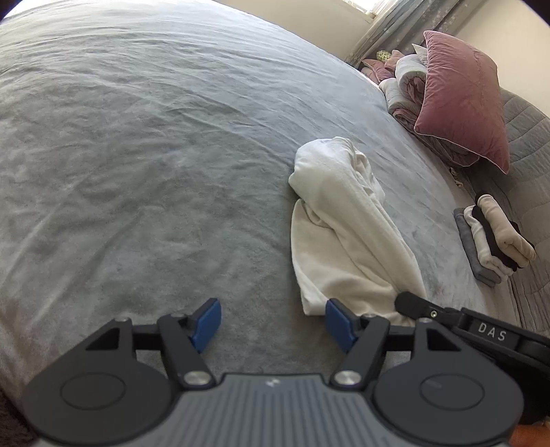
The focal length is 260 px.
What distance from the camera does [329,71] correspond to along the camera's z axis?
800 mm

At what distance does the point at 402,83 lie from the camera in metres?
0.828

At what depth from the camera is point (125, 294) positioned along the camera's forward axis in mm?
140

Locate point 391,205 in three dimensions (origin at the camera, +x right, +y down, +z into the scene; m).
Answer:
(0.193, -0.060, 0.384)

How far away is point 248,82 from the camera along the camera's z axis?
1.298 feet

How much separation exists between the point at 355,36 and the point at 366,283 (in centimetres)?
254.2

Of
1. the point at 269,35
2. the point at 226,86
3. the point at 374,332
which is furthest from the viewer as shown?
the point at 269,35

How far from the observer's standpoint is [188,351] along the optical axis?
72mm

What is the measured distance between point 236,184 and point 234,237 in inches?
2.40

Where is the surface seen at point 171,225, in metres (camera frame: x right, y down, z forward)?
(-0.077, -0.013, 0.184)

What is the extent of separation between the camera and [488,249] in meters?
0.439

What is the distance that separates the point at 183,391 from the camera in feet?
0.189

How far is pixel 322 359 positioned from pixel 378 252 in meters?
0.098

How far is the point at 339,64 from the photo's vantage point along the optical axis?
3.478ft

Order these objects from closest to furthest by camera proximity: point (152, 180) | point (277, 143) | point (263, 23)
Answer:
1. point (152, 180)
2. point (277, 143)
3. point (263, 23)

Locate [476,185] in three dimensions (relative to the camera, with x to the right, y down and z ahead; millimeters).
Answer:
(921, -260, 871)

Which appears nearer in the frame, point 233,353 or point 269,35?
point 233,353

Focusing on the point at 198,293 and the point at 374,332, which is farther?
the point at 198,293

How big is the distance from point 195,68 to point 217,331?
16.06 inches

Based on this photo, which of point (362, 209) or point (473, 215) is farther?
point (473, 215)

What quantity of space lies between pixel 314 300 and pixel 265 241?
0.066 metres

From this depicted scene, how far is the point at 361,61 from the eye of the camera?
5.867ft

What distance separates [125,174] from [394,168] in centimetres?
50.7
